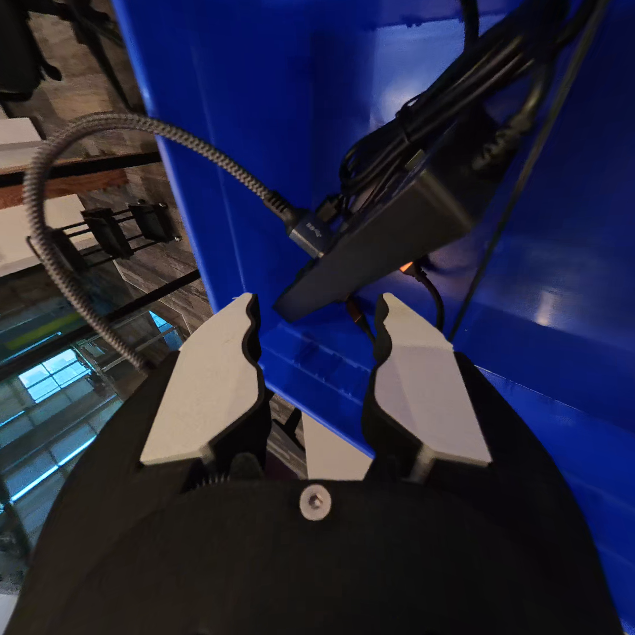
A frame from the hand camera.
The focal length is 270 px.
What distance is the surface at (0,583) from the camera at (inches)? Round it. 95 in.
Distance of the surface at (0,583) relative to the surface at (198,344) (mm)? 4378 mm.
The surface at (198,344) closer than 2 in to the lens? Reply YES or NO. NO.
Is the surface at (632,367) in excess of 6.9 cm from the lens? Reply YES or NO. YES.
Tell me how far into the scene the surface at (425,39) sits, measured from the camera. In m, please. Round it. 0.13 m.
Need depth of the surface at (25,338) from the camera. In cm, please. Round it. 346 cm.
